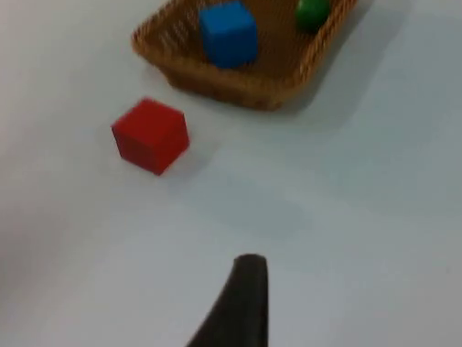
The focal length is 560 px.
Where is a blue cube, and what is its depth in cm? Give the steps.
Location: (229, 26)
Edge pixels: (221, 3), (237, 66)
Apparent span = √((237 − 221)² + (66 − 3)²) = 65 px
Real span ≈ 6.8 cm
Depth = focal length × real span / apparent span = 560 × 6.8 / 65 = 58.6 cm
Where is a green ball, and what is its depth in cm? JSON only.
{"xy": [314, 7], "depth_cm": 62.7}
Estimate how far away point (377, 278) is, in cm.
44.0
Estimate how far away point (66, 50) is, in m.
0.667
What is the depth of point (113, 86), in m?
0.618
